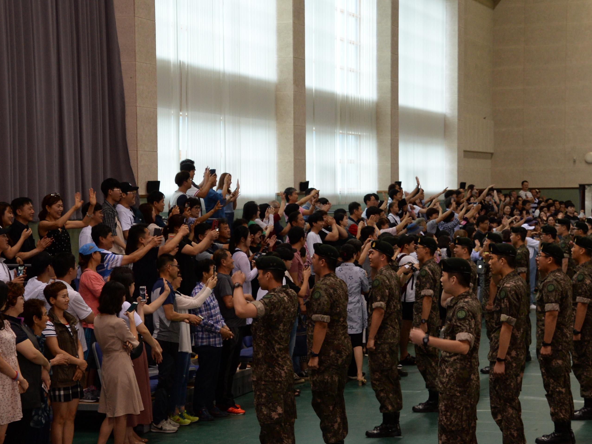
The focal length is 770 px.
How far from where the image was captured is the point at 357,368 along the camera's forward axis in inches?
410

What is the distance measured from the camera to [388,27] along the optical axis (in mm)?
21215

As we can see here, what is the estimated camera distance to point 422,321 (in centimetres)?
867

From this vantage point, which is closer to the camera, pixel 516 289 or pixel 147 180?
pixel 516 289

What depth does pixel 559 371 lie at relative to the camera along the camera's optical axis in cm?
756

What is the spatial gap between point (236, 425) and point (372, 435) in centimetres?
141

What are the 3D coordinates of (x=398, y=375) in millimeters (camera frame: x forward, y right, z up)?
(8127, 1084, -1625)

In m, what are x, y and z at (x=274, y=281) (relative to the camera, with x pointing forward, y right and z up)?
(6.10, -0.17, -0.47)

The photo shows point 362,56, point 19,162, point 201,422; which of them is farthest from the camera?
point 362,56

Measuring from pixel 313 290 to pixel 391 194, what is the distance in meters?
8.84

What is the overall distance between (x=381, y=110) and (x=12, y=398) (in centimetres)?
1703

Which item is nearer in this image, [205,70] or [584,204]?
[205,70]

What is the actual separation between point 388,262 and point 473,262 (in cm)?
454

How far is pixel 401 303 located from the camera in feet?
32.8

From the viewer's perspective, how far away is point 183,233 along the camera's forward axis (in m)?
8.05

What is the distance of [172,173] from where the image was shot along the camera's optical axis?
13148 mm

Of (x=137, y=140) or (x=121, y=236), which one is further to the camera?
(x=137, y=140)

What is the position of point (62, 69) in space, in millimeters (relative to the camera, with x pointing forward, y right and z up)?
(10531, -3245, 2118)

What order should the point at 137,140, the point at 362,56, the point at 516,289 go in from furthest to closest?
the point at 362,56 → the point at 137,140 → the point at 516,289

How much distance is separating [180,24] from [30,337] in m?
8.61

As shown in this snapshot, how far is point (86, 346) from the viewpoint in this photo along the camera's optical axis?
7.51 m

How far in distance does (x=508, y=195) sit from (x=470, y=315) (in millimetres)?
21544

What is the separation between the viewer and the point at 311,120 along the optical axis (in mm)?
17909
